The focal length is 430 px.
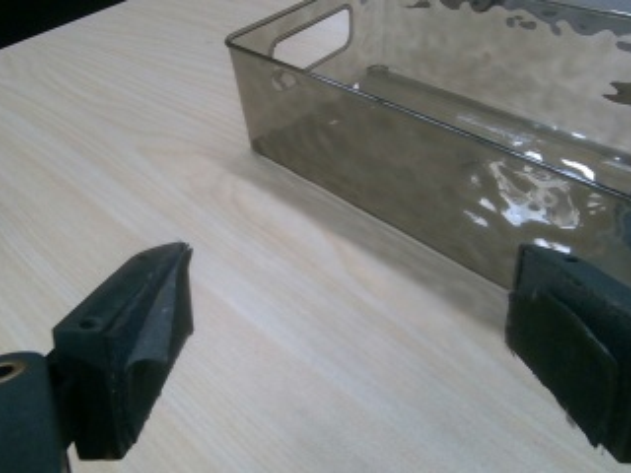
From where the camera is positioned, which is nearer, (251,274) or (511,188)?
(511,188)

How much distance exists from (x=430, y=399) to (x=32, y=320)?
7.80 inches

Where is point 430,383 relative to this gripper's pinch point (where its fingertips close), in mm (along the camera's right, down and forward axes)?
(42, 54, 71)

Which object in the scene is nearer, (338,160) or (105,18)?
(338,160)

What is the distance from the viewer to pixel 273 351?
0.647 feet

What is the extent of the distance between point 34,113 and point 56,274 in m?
0.196

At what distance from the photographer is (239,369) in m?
0.192

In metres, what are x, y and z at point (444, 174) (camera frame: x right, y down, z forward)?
(0.057, -0.028, 0.191)

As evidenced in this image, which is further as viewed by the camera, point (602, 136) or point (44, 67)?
point (44, 67)

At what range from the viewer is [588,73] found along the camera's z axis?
0.271 metres

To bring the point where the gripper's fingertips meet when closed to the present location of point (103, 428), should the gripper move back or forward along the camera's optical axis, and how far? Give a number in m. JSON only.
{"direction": "back", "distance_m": 0.046}

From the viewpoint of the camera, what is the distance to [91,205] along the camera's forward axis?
0.272m

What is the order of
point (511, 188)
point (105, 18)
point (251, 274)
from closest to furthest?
point (511, 188), point (251, 274), point (105, 18)

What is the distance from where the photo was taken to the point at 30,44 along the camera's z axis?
1.479 feet

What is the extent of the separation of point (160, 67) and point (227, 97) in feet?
0.309

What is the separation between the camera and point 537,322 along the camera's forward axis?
88 mm

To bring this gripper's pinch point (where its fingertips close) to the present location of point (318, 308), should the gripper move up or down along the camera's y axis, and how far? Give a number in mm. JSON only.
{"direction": "down", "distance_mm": 27}

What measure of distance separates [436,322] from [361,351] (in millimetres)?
39

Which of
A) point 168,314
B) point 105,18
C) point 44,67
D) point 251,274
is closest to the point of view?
point 168,314

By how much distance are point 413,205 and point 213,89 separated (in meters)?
0.225

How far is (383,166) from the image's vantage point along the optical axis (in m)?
0.216

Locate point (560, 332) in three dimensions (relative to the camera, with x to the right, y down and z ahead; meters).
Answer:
(0.046, 0.018, 0.081)

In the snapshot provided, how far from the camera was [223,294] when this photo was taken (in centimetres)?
22.0

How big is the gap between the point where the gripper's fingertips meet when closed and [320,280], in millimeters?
111

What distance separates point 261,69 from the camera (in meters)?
0.235

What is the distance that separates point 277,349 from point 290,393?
0.86 inches

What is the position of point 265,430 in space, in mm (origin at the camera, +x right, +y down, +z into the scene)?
(-21, 79, 174)
